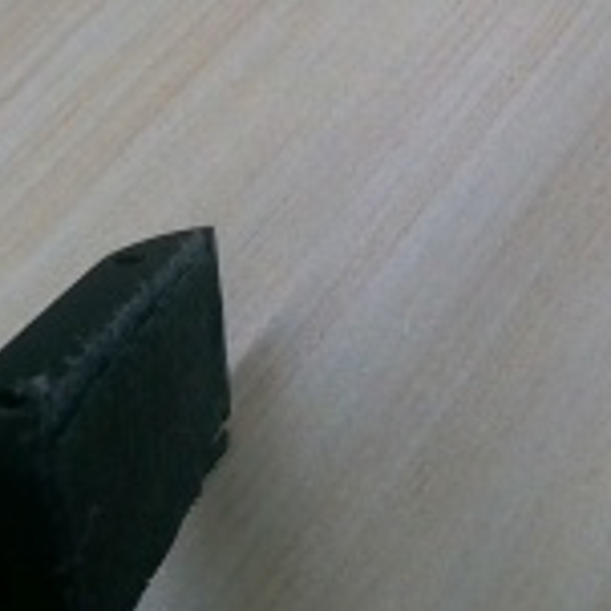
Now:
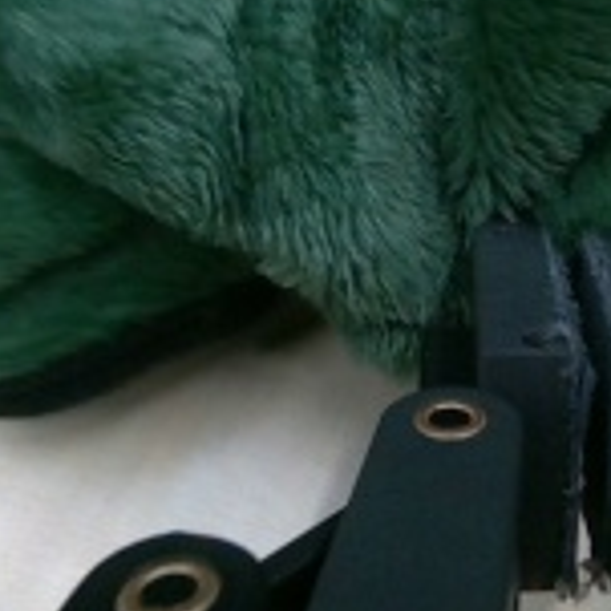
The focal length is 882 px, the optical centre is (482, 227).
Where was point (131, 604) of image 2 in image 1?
on the gripper
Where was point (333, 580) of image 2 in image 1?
on the gripper
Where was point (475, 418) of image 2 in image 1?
on the gripper
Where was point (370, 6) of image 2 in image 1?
out of view
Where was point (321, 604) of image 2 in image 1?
on the gripper
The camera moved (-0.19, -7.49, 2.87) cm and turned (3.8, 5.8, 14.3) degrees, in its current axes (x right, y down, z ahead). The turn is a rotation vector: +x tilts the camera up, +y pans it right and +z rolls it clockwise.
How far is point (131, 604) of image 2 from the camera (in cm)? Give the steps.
Match in image 1: it moves with the camera, so can't triangulate
Depth ≈ 5.6 cm
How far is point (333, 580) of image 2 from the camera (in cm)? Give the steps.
Match in image 1: it moves with the camera, so can't triangulate
Depth ≈ 5.5 cm
